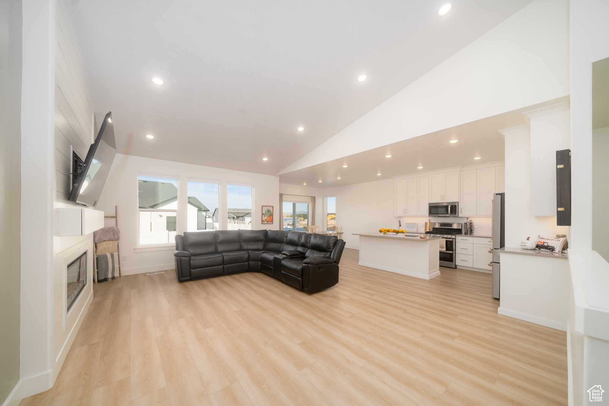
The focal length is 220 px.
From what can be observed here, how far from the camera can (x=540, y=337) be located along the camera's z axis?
2.48m

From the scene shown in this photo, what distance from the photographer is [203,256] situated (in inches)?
191

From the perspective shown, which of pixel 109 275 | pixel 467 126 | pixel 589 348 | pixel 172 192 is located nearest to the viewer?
pixel 589 348

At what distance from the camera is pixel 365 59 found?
3.06m

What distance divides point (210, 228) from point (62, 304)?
13.7 feet

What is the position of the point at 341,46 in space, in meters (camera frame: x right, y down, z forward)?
(0.47, -2.01, 2.85)

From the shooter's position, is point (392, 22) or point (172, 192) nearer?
point (392, 22)

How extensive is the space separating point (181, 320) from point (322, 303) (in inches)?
76.9

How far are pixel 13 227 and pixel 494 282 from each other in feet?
18.8

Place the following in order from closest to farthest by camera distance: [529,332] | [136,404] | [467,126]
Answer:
1. [136,404]
2. [529,332]
3. [467,126]

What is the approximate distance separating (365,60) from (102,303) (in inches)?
208

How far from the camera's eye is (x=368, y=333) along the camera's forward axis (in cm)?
256

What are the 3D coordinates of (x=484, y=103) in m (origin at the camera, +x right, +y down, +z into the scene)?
(2.39, -1.32, 2.93)

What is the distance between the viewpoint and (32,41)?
1665mm

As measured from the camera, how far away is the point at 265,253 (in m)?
5.19

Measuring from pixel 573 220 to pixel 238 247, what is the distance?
5712 millimetres

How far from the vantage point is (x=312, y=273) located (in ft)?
12.4

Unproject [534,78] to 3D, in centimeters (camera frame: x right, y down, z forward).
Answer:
(271, -146, 260)

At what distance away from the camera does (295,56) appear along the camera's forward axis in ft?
9.57

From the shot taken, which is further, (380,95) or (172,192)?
(172,192)

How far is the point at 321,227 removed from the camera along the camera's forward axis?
33.7 feet

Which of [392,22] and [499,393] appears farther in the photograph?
[392,22]

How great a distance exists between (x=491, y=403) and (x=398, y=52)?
381cm
